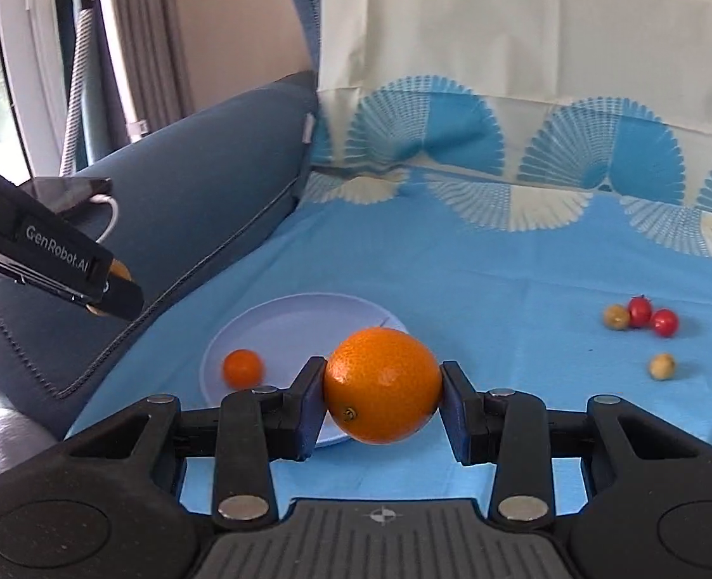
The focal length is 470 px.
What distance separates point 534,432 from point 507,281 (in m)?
0.486

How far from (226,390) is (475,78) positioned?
0.567m

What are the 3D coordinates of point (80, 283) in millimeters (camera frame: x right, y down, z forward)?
(-94, -1, 143)

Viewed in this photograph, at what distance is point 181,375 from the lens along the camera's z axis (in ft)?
1.466

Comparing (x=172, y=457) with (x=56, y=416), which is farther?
(x=56, y=416)

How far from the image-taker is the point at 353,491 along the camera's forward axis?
344 millimetres

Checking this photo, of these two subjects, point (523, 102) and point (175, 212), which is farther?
point (523, 102)

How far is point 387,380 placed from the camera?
12.2cm

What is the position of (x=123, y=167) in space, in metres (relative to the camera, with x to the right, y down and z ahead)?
(-0.283, -0.142, 0.514)

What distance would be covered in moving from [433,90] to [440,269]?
31.0cm

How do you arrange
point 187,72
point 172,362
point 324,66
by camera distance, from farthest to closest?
point 187,72 > point 324,66 > point 172,362

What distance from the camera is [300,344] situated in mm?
475

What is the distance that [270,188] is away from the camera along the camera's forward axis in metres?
0.693

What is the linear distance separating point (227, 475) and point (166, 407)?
2.9 centimetres

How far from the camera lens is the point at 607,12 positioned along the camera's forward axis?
1.792ft

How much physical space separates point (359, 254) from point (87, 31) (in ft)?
2.248

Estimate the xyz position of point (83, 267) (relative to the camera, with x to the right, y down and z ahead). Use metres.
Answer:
(-0.092, -0.006, 0.142)

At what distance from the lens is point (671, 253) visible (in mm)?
542

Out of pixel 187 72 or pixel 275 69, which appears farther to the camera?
pixel 187 72

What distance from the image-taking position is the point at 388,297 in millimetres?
541

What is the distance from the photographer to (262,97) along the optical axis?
756 mm

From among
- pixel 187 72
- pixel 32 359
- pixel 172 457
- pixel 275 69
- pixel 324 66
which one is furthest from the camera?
pixel 187 72

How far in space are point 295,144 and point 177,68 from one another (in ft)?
1.880
